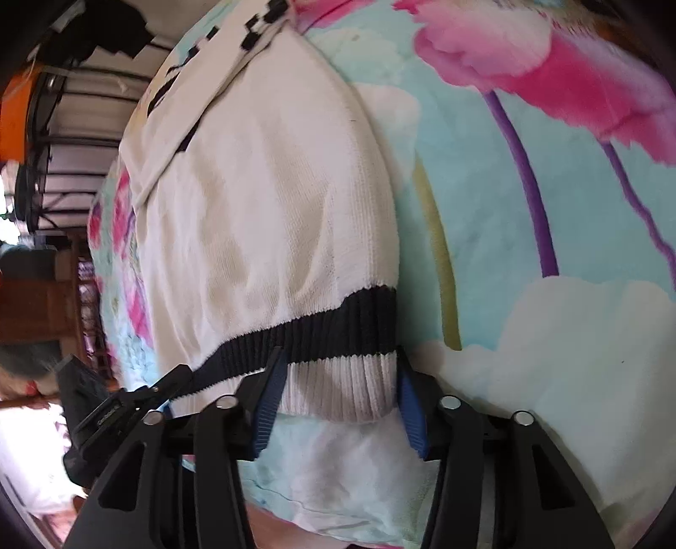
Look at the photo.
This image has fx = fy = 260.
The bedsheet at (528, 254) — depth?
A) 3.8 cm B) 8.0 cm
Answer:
B)
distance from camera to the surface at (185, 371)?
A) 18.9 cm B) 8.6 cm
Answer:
A)
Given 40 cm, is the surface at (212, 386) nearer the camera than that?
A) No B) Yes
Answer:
B)
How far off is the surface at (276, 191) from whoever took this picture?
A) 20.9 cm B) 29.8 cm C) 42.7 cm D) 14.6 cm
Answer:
D)
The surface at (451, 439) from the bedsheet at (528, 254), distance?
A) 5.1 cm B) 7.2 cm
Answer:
B)
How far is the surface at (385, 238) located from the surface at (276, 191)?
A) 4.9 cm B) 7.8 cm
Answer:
B)
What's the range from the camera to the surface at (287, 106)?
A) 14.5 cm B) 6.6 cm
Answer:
A)
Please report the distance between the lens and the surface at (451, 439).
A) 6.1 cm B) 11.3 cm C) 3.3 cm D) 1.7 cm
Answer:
A)
